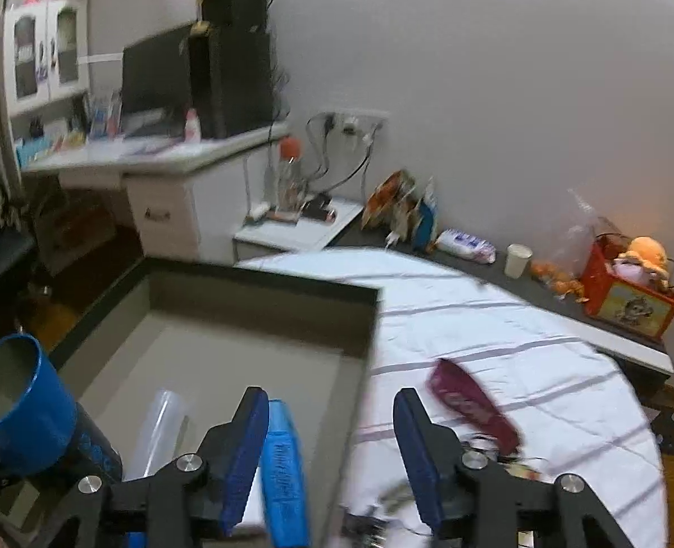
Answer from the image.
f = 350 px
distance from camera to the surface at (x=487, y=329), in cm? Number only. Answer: 31.8
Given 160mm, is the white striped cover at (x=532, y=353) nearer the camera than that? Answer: No.
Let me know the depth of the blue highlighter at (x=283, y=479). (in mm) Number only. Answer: 173
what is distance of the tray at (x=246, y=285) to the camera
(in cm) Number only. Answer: 29.6
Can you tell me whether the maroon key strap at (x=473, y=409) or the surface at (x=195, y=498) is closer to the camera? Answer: surface at (x=195, y=498)
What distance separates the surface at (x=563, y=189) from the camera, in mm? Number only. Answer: 899
